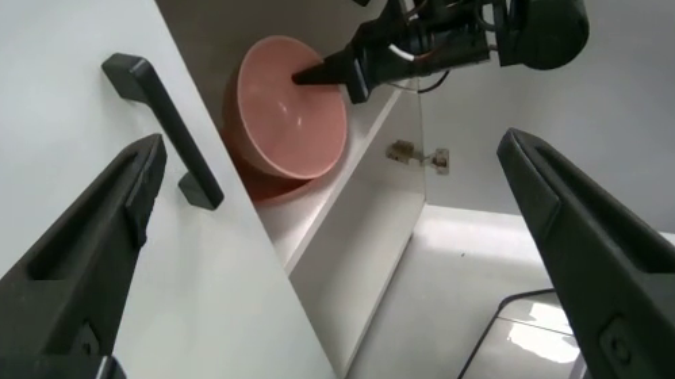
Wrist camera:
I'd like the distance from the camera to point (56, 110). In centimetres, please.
17.3 centimetres.

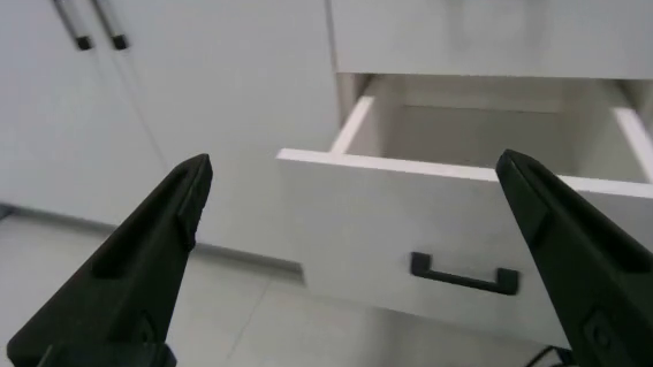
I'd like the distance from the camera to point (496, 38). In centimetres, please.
42.1 centimetres.

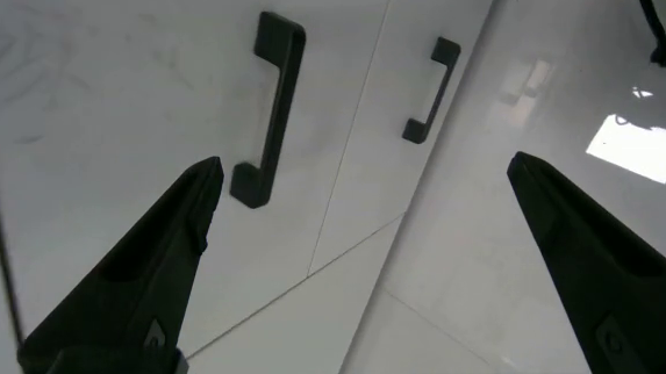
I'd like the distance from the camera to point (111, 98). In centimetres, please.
14.0 centimetres.

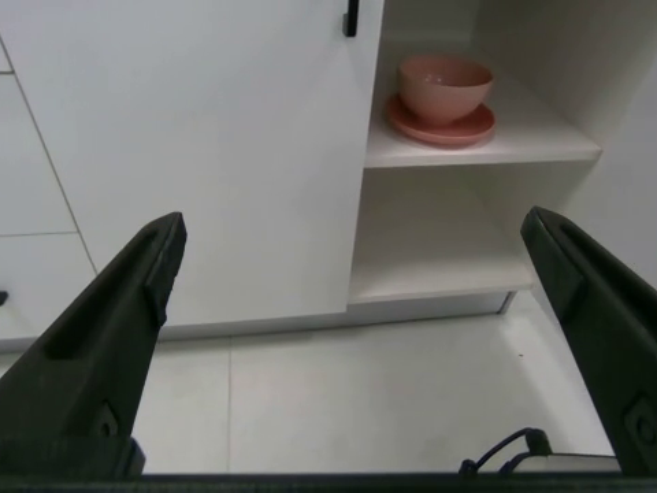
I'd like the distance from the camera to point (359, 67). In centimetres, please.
50.5 centimetres.

